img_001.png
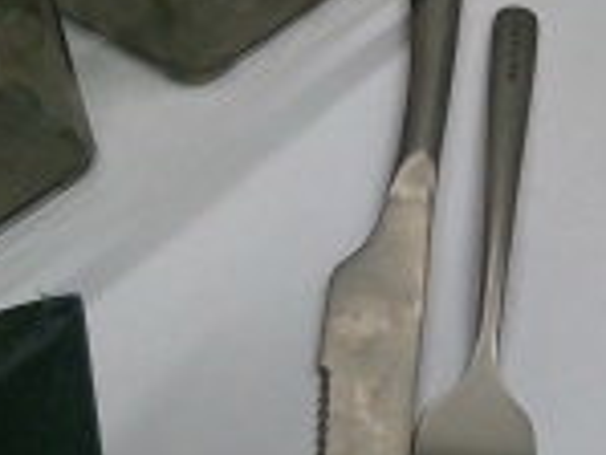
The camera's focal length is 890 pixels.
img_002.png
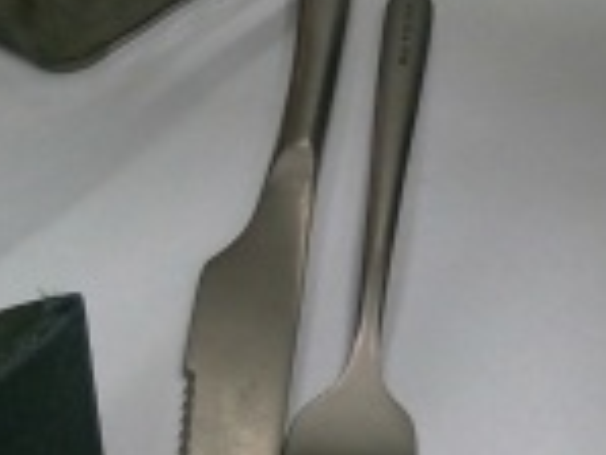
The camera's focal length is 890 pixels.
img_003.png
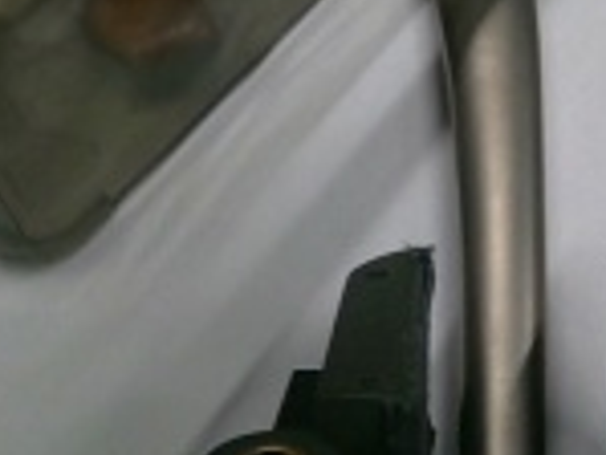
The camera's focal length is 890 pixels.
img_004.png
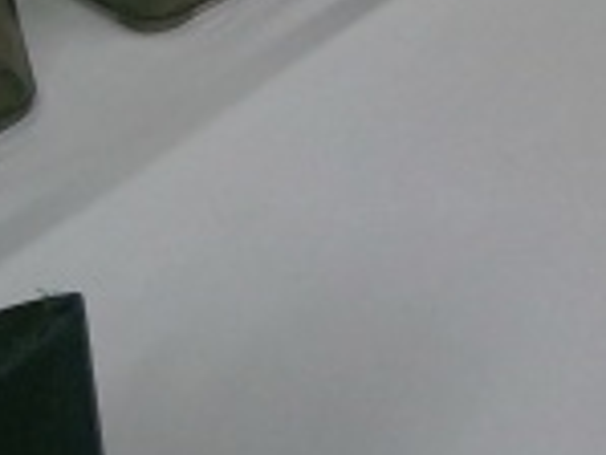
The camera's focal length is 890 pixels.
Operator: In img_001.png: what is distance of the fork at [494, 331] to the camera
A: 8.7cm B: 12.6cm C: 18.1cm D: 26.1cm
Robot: C: 18.1cm
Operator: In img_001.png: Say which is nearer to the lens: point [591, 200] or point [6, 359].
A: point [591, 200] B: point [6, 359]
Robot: B: point [6, 359]
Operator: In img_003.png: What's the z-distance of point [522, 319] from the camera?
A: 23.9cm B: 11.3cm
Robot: B: 11.3cm
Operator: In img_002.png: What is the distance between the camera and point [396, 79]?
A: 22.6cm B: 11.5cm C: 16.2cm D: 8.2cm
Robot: A: 22.6cm
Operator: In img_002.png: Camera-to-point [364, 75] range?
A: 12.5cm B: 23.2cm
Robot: B: 23.2cm
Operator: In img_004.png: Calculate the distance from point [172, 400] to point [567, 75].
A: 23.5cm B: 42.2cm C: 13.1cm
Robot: C: 13.1cm
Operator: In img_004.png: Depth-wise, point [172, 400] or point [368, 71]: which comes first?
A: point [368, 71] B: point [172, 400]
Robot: B: point [172, 400]
